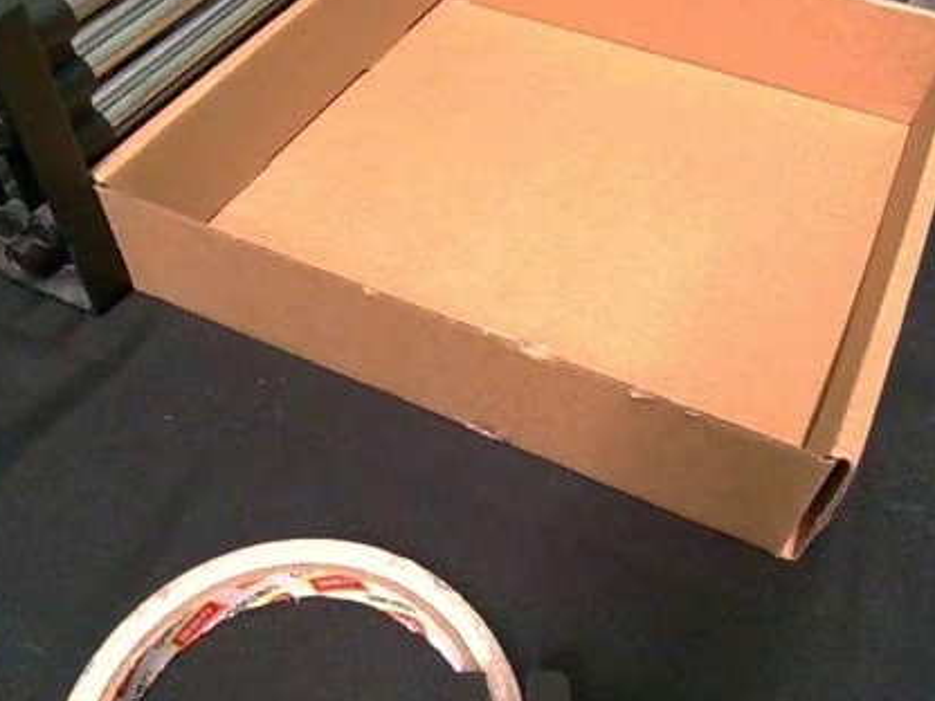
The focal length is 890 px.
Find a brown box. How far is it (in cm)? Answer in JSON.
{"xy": [587, 189], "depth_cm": 28.6}
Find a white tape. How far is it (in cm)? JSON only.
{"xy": [248, 580], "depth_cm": 19.3}
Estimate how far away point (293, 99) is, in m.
0.29
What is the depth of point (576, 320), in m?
0.25
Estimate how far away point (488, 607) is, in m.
0.20
